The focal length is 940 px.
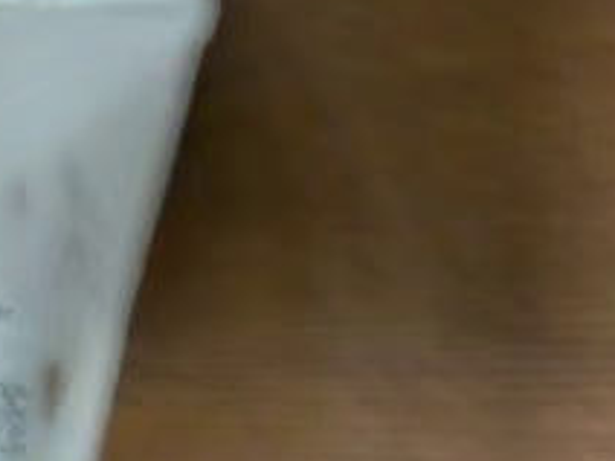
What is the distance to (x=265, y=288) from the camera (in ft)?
0.45

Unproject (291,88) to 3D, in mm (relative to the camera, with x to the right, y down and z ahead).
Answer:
(-3, -19, 128)

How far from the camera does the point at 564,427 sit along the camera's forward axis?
0.421 ft

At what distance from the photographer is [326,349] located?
5.35 inches

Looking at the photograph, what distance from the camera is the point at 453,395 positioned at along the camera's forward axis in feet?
0.43

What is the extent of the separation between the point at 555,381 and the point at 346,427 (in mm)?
29

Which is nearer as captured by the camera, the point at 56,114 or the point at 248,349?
the point at 56,114

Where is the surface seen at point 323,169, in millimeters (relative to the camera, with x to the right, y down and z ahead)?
(2, -8, 129)

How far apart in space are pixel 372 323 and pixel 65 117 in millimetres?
51

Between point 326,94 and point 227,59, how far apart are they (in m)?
0.01

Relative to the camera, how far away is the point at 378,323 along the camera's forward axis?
0.435ft

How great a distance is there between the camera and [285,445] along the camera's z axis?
14.2 cm

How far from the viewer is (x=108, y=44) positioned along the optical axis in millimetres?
109

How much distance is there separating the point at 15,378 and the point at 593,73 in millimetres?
78

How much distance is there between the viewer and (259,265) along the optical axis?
0.445 ft

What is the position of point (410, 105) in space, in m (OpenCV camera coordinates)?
(0.012, -0.016, 0.124)

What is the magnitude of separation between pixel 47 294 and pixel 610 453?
7.2 cm

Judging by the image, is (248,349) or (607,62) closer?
(607,62)

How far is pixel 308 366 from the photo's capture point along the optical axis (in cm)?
13.8

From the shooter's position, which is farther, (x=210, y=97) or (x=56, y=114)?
(x=210, y=97)

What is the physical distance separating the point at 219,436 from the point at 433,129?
0.06 metres
